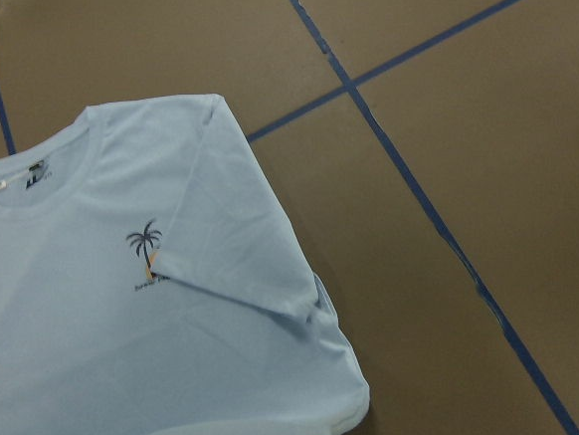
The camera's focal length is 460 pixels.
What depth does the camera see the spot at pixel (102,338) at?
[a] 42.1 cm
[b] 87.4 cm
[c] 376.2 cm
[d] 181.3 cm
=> [a] 42.1 cm
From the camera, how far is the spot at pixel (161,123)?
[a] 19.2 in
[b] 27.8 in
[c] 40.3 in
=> [a] 19.2 in
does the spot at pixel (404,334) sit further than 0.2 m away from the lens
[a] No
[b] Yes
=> [b] Yes
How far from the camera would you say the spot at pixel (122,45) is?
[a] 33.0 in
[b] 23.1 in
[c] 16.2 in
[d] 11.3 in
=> [b] 23.1 in
